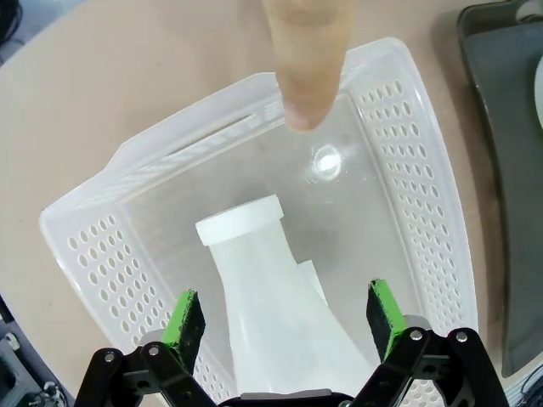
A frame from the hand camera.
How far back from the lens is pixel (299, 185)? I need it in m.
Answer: 0.210 metres
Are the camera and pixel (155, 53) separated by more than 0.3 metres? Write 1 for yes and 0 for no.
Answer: 0
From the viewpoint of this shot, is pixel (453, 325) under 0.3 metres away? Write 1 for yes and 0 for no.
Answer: 1
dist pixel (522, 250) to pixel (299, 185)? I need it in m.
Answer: 0.236 metres
